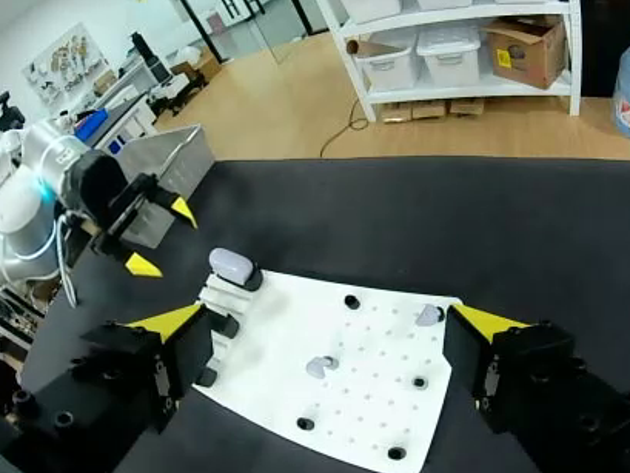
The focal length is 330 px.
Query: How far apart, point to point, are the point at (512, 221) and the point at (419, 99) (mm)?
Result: 1443 mm
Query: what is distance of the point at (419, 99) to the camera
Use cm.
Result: The camera is 150 cm from the point at (419, 99).
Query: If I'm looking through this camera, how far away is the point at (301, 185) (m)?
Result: That's 0.45 m.
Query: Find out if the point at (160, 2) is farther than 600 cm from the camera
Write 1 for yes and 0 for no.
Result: 0
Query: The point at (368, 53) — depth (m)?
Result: It's roughly 1.39 m from the lens.
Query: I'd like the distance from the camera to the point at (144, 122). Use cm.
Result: Roughly 168 cm from the viewpoint.
